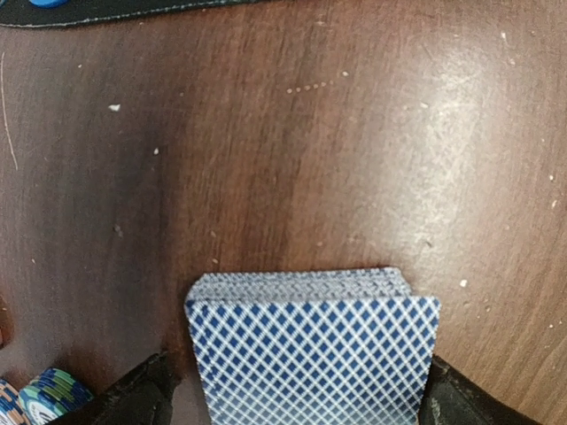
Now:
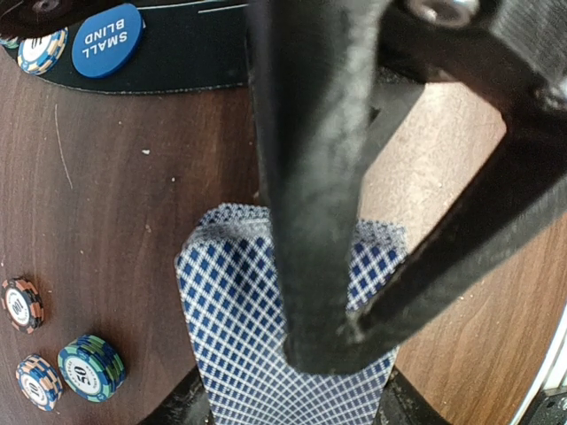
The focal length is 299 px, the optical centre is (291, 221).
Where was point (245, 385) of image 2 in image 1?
out of view
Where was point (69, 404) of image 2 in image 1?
out of view
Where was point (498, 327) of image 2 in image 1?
out of view
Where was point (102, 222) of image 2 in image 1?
[55, 219]
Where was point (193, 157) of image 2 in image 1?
[190, 112]
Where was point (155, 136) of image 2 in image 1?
[130, 82]
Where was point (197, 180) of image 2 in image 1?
[195, 151]
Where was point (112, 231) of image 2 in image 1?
[68, 233]
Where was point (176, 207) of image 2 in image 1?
[161, 197]
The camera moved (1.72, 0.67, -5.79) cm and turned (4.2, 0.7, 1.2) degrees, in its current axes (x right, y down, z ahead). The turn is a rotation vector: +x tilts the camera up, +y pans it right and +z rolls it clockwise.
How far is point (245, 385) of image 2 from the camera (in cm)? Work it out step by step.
In image 1: out of view, so can't triangulate
Depth ≈ 7.5 cm
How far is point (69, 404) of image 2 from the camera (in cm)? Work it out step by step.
In image 1: out of view, so can't triangulate
Depth ≈ 15.9 cm
